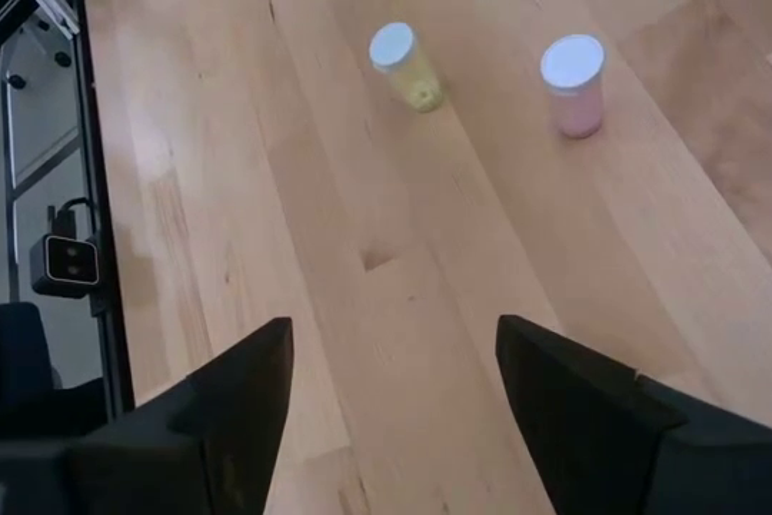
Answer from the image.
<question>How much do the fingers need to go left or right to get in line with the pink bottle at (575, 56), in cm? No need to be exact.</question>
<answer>About 9 cm to the right, I think.</answer>
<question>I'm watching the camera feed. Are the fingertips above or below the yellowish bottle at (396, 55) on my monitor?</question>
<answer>In the camera image, the fingertips are below the yellowish bottle at (396, 55).</answer>
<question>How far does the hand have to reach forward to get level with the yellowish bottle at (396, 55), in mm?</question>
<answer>About 178 mm along the axis.</answer>
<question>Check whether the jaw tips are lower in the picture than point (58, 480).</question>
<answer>No.</answer>
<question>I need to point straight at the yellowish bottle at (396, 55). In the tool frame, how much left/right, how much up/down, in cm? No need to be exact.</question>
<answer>Move the gripper 1 cm to the right and 7 cm up.</answer>
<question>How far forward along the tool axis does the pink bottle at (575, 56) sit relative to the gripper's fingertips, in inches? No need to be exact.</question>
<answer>Close to 5 in.</answer>
